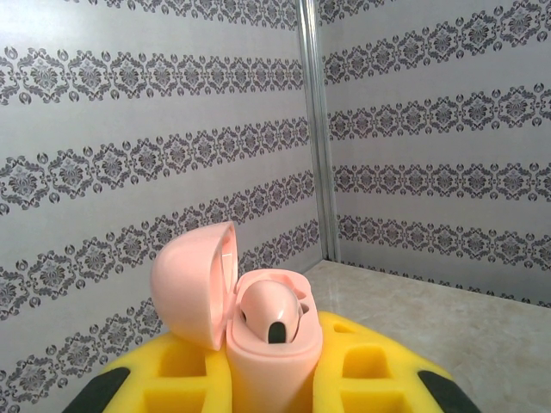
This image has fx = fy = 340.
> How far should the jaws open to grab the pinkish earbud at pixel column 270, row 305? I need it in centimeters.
1.3 centimeters
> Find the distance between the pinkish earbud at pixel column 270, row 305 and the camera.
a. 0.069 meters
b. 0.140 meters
a
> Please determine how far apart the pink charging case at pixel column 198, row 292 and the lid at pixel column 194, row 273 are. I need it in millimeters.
4 millimeters
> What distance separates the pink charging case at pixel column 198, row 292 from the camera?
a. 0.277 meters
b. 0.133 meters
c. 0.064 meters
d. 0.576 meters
c
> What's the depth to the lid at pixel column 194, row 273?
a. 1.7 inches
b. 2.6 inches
b
